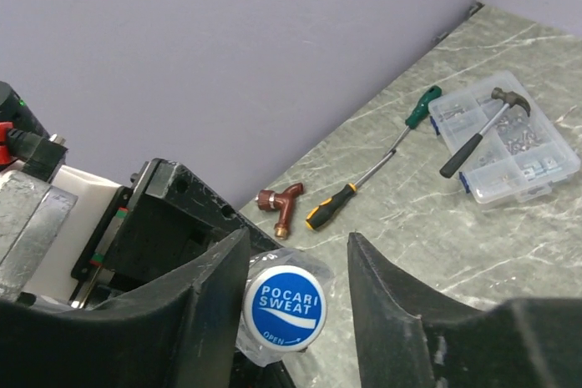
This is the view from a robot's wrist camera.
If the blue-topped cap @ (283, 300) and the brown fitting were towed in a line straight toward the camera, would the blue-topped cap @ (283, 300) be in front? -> yes
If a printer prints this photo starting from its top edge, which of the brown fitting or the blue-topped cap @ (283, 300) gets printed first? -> the brown fitting
